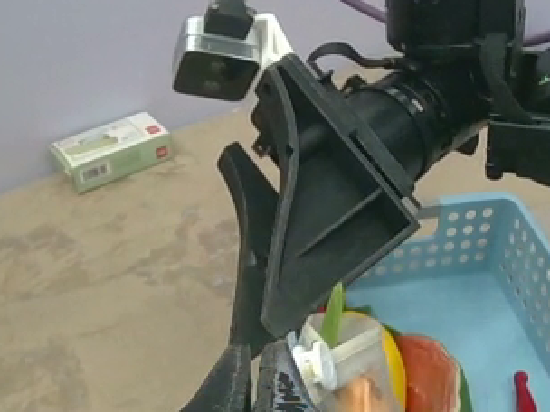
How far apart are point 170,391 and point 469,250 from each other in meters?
0.278

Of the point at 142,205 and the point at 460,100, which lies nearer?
the point at 460,100

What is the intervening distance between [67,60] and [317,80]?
45.1cm

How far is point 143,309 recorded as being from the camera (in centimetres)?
59.7

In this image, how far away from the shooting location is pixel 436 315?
1.903ft

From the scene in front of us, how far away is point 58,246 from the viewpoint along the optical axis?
0.663 metres

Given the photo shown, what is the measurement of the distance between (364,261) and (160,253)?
1.219 feet

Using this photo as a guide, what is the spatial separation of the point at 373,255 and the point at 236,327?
79mm

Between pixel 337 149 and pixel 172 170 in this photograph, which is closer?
pixel 337 149

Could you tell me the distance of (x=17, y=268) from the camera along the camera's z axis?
2.105ft

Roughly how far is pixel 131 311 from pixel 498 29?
384mm

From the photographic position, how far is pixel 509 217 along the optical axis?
22.76 inches

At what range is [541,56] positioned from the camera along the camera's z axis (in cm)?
35.7

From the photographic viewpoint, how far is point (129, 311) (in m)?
0.595

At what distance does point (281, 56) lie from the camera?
1.175 ft

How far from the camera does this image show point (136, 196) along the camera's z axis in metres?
0.720

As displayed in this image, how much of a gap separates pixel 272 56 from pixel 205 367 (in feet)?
0.923

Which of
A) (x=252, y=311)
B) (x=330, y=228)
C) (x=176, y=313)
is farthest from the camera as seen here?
(x=176, y=313)

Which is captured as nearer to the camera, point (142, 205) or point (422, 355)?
point (422, 355)

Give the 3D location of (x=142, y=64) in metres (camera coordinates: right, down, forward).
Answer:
(-0.141, -0.150, 0.758)

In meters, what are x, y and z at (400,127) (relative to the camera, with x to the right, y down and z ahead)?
(0.063, -0.039, 0.355)

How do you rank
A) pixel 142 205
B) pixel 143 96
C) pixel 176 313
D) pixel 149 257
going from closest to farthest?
pixel 176 313
pixel 149 257
pixel 142 205
pixel 143 96

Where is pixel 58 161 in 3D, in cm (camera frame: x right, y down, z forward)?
(-22.8, -4.6, 75.2)
